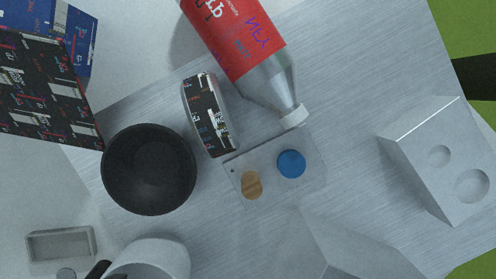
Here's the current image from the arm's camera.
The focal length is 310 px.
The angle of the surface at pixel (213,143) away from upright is 55 deg.
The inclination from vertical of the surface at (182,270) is 2 deg.
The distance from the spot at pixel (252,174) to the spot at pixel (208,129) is 88mm.
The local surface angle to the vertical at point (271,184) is 90 deg.
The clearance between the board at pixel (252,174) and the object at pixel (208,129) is 20mm.
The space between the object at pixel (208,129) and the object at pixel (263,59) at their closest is 9mm.
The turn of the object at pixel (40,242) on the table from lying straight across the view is 5 deg.
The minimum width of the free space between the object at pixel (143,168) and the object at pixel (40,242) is 66mm.
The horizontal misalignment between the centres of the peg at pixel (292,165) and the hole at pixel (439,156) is 153mm.
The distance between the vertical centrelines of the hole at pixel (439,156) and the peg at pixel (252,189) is 201mm.
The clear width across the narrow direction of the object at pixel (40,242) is 32mm.
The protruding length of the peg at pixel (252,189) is 36mm.
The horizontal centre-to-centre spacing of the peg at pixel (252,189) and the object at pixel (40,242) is 239mm.
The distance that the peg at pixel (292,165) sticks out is 13mm.
